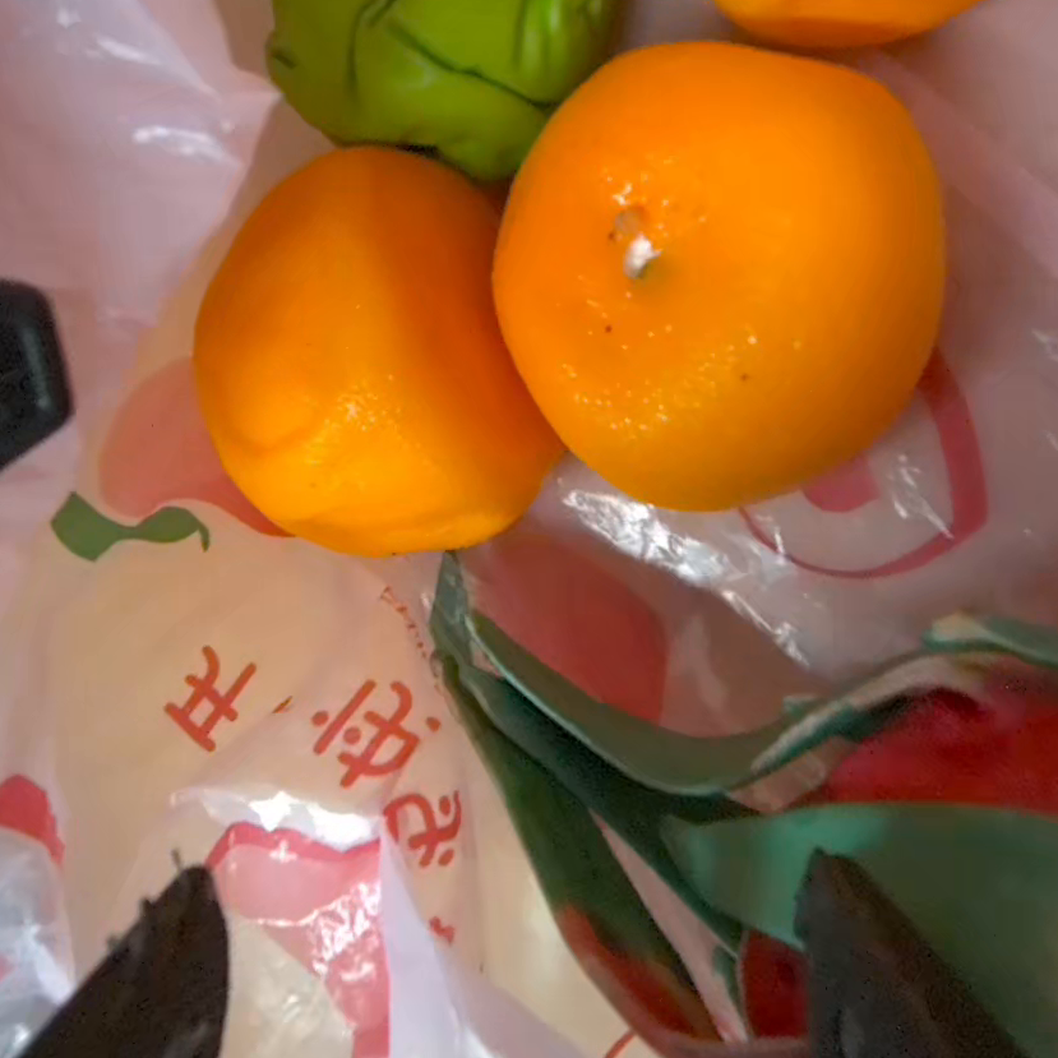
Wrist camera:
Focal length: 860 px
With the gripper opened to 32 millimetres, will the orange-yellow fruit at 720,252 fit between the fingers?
No.

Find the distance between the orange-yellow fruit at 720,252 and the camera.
12.3 centimetres or so.

